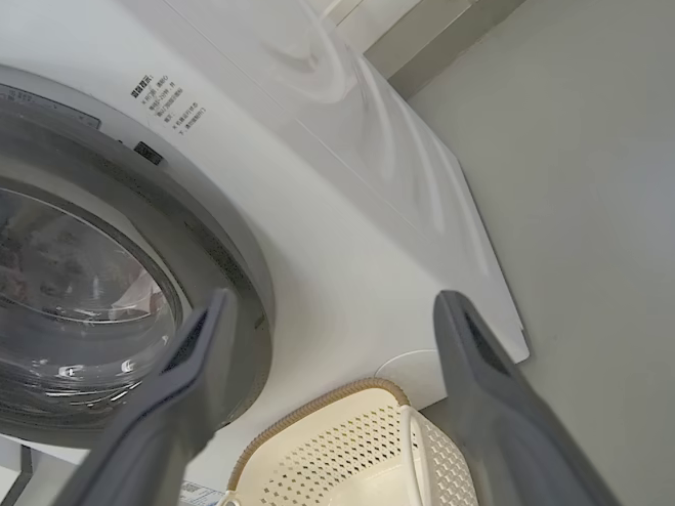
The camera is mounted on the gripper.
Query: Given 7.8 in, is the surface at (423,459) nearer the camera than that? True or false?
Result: False
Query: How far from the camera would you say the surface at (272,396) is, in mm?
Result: Approximately 599 mm
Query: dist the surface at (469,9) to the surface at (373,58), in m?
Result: Approximately 0.286 m
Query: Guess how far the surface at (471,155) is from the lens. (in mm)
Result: Approximately 907 mm
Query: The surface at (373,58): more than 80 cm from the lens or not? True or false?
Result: True
